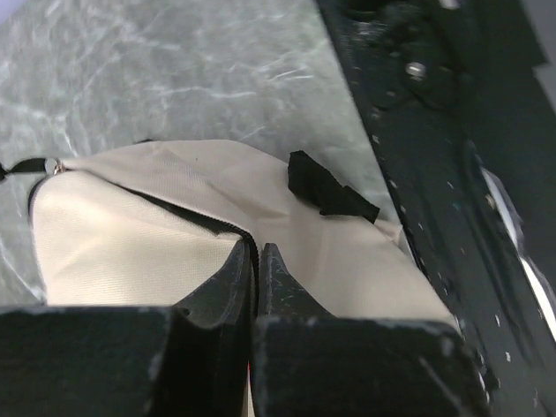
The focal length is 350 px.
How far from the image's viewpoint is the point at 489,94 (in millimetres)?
242

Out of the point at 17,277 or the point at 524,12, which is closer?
the point at 524,12

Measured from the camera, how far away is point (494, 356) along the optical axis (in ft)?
0.780

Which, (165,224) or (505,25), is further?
(505,25)

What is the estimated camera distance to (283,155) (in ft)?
0.998

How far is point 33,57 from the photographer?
1.447 feet

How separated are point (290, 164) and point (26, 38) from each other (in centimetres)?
42.6

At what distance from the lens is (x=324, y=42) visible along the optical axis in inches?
11.54

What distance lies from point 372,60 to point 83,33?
34.8 cm

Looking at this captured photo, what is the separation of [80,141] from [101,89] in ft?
0.217

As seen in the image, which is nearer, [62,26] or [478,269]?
[478,269]

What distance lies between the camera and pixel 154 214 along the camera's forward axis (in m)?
0.179

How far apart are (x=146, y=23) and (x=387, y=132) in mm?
287

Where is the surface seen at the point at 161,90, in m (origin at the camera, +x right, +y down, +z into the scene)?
(-0.122, -0.123, 0.359)

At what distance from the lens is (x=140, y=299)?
0.171 meters

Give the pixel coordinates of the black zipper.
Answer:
[189, 214]

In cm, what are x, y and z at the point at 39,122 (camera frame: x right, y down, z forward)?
(-30.3, -10.9, 43.2)

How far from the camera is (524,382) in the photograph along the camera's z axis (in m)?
0.231
